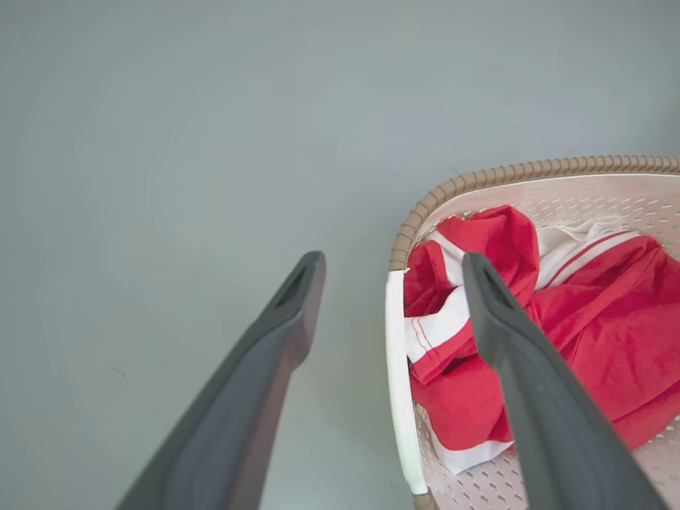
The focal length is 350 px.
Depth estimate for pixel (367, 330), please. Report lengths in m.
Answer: 0.318
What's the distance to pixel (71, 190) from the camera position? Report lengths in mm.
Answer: 339
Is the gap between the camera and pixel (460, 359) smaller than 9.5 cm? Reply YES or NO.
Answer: NO.
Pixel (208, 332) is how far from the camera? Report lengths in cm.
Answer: 31.7
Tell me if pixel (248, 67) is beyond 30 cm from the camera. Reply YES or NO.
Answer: YES.
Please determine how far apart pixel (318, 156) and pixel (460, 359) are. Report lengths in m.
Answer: 0.227
